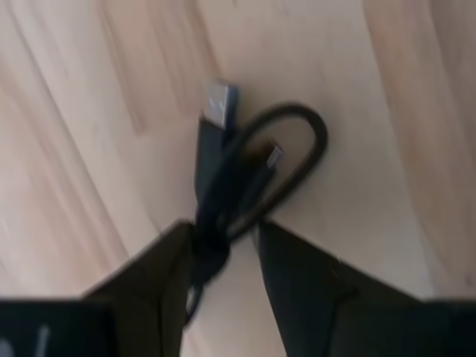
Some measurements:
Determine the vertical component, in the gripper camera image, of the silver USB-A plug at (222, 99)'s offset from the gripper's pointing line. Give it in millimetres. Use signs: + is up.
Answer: 45
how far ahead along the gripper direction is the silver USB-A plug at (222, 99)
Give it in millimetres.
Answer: 6
